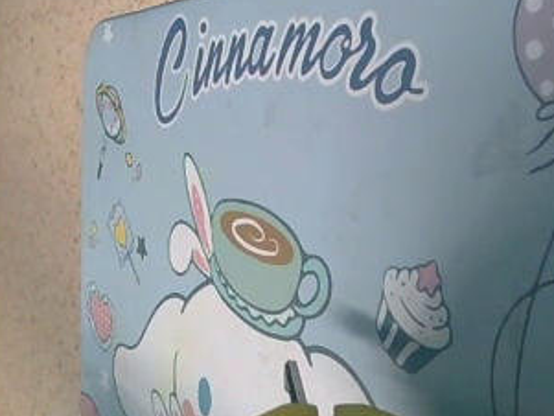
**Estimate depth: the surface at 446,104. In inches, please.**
approximately 3.5 inches

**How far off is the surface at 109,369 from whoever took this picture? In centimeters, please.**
approximately 18.0 centimeters

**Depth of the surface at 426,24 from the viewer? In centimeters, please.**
approximately 9.0 centimeters

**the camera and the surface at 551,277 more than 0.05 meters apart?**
yes

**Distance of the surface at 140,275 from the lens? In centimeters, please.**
approximately 16.1 centimeters

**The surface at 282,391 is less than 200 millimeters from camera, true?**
yes

